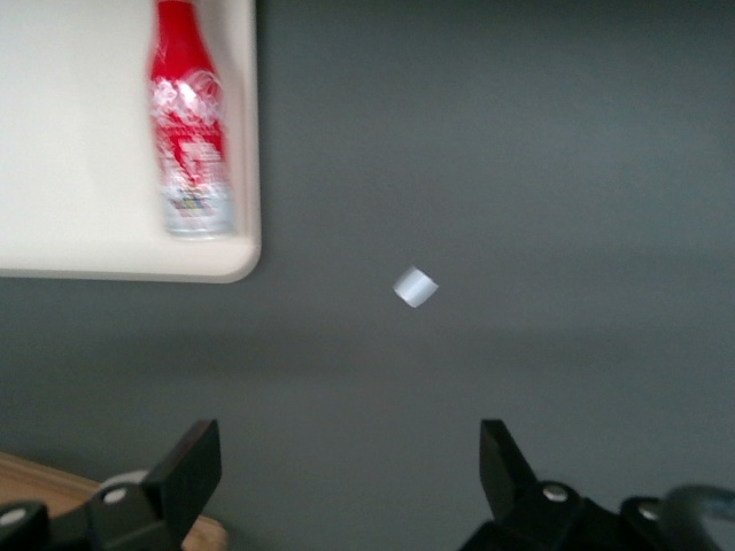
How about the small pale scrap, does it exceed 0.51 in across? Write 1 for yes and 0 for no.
1
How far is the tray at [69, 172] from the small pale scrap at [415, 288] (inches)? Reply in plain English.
In the real scene, the tray and the small pale scrap are separated by 12.1 in, point to point.
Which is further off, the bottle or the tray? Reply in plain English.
Of the two, the bottle and the tray, the farther is the tray.
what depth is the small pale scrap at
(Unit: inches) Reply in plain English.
The distance from the camera to the small pale scrap comes out to 15.6 in.
